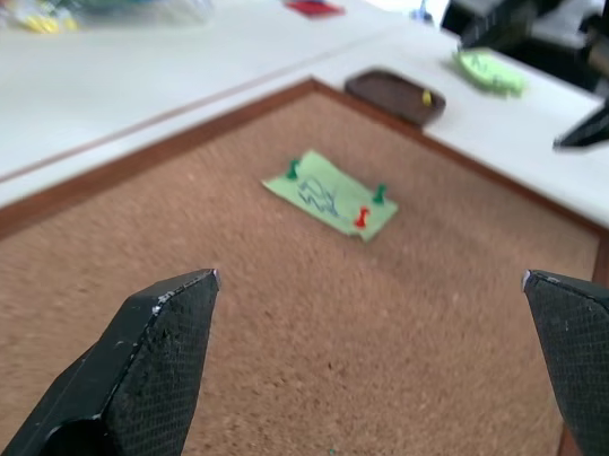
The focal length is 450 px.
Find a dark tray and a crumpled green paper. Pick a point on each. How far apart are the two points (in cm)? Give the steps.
Dark tray: pixel (380, 93), depth ~ 43.1 cm
Crumpled green paper: pixel (490, 69), depth ~ 56.5 cm
Offset in the image plane ~ 17.7 cm
Depth offset = 56.5 - 43.1 = 13.4 cm
Straight-line distance = sqrt(offset in the image plane**2 + depth offset**2) = sqrt(17.7**2 + 13.4**2) = 22.2 cm
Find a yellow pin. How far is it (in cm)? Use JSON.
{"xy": [425, 96], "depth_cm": 44.7}
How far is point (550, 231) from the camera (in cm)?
32.4
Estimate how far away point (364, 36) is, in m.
0.584
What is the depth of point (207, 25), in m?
0.486
